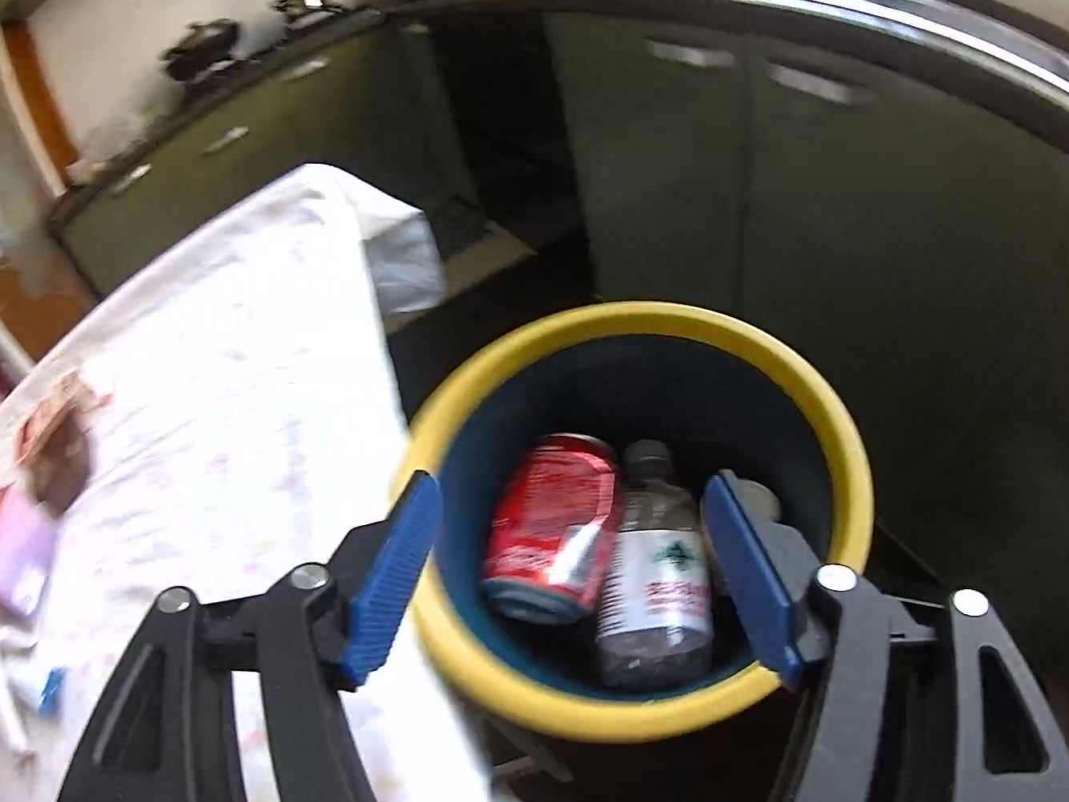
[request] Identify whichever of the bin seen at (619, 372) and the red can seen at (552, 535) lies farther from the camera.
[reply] bin
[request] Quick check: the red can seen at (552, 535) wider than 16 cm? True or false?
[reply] False.
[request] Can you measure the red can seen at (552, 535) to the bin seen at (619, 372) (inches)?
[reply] 4.2
